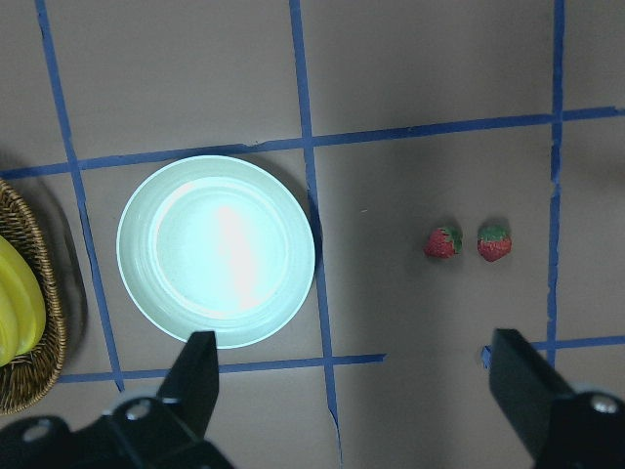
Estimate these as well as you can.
What left-right shift would put the TCP in line with the plate at pixel (216, 248), in centimetres? Leave out the unit. Count right as positive.
Answer: -12.4
I want to know how far the plate at pixel (216, 248) is from the camera. (Unit: centimetres) Leave out the unit.
Answer: 46.4
